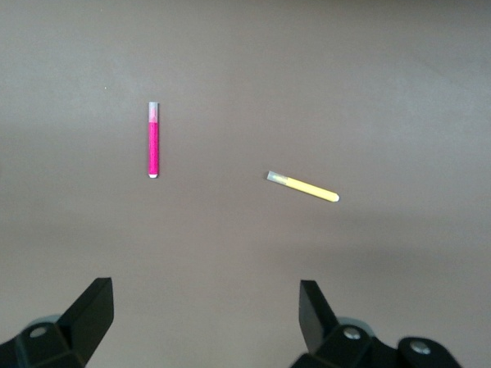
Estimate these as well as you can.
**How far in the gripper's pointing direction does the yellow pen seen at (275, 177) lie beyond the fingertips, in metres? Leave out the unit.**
0.403

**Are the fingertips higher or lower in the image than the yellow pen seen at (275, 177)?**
lower

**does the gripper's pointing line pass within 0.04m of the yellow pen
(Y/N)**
N

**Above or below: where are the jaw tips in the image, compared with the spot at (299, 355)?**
above

